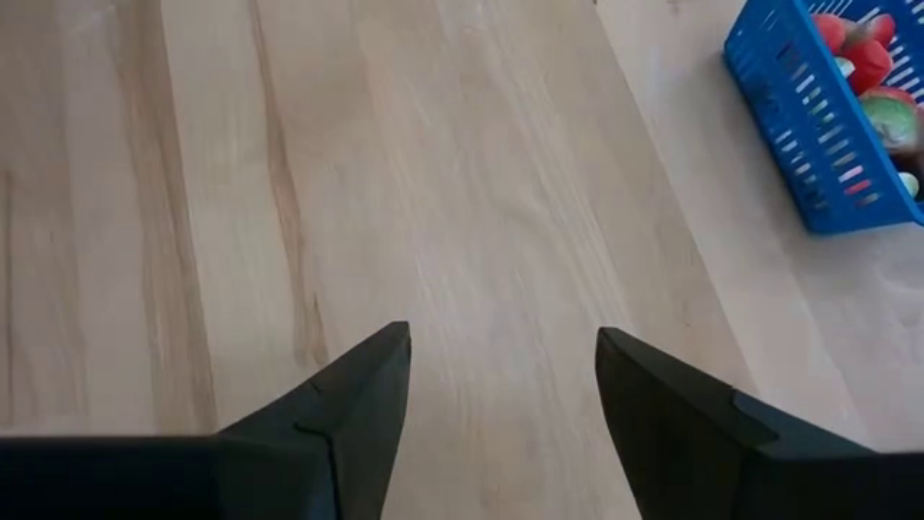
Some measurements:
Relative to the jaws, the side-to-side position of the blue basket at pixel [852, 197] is 17.0 centimeters to the right.
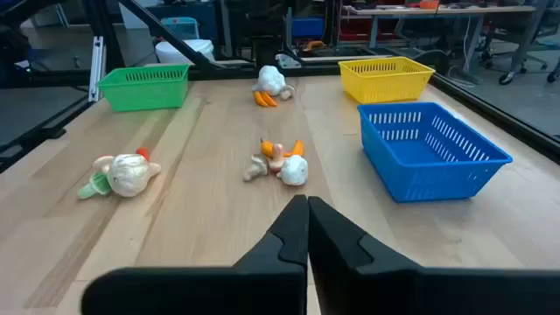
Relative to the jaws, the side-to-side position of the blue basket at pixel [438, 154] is 19.6 centimeters to the right.
